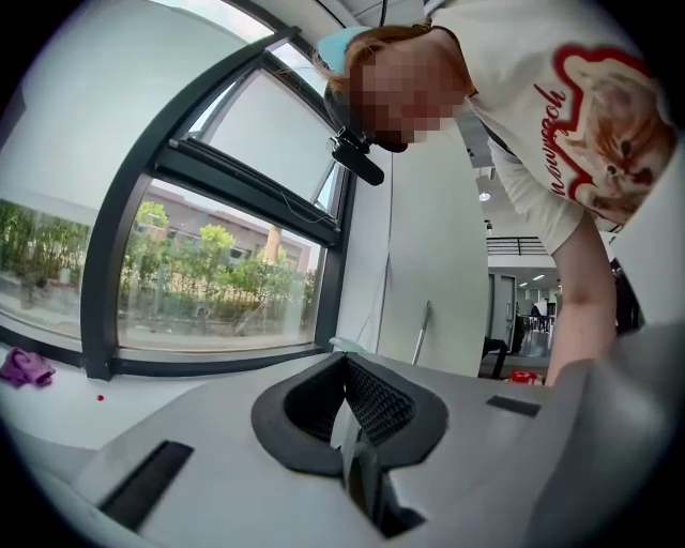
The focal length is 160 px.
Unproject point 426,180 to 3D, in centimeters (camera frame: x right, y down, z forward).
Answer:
(41.2, -45.8, 68.4)

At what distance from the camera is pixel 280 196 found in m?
0.607

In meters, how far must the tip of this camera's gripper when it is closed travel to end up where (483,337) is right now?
0.609

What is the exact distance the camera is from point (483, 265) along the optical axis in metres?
0.485

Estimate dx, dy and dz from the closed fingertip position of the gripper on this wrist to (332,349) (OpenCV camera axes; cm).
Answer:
(-6.6, 35.3, 68.7)

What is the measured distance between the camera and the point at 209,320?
1.640 ft

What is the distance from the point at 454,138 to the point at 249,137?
105.8cm

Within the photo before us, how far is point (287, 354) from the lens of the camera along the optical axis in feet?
2.115

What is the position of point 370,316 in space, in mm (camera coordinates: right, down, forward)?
(129, 207, 738)

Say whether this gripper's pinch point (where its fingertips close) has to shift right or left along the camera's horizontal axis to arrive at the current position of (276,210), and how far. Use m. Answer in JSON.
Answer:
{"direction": "left", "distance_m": 0.283}

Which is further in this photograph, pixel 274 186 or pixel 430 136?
pixel 430 136

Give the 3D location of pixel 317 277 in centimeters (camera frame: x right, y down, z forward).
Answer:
(-15.3, 3.1, 93.4)

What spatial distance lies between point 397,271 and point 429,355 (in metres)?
0.379

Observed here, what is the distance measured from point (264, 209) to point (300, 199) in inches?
7.13

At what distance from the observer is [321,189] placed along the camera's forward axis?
100.2 centimetres

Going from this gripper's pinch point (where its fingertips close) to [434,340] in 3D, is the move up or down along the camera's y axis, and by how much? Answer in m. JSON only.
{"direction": "down", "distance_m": 0.212}

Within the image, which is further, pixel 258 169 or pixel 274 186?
pixel 258 169

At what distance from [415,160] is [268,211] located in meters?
0.806

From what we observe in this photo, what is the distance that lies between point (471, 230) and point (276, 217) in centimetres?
80.1

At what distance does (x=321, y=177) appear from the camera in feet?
3.256

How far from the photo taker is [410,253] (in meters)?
0.681

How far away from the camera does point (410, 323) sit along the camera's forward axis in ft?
2.034

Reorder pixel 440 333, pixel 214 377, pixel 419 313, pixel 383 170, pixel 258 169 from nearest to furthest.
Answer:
1. pixel 214 377
2. pixel 440 333
3. pixel 419 313
4. pixel 258 169
5. pixel 383 170

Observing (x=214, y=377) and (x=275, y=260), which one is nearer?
(x=214, y=377)

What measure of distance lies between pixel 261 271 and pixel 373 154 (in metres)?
1.011

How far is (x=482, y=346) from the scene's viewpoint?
1.419ft

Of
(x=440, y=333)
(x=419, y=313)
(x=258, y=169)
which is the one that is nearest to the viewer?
(x=440, y=333)
